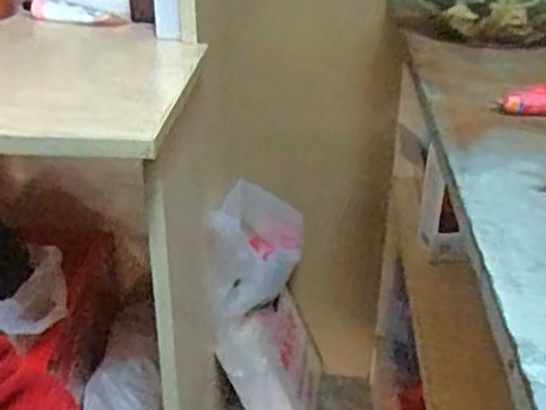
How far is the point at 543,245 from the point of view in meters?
0.426

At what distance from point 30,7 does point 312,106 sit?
0.506 m

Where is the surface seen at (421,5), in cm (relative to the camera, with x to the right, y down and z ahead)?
(18.5, -24.8, 87.0)

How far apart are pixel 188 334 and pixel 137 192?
0.311 m

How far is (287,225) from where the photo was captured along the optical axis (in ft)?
3.951

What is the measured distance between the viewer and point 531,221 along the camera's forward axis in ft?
1.481

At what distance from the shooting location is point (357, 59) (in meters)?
1.130

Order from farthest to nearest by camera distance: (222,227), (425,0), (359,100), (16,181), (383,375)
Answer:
1. (383,375)
2. (16,181)
3. (359,100)
4. (222,227)
5. (425,0)

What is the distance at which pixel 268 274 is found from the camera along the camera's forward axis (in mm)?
1176

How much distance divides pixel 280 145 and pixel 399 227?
10.35 inches

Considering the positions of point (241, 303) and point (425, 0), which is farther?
point (241, 303)

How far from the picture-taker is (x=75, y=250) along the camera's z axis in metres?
1.306

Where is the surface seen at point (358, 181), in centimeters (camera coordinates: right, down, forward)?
(14.9, -4.1, 121.9)

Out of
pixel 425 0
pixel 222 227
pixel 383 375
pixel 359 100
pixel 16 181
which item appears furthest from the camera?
pixel 383 375

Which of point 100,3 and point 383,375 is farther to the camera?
point 383,375

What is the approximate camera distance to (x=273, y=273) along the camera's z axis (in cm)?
118.5

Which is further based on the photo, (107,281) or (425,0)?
(107,281)

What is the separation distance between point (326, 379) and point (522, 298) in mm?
1162

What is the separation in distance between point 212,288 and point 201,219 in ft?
0.387

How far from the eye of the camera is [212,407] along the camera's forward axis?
1.147 meters

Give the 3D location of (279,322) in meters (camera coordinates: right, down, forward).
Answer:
(0.012, 0.217, 1.283)

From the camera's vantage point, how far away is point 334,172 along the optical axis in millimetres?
1241

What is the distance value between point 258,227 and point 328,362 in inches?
17.26
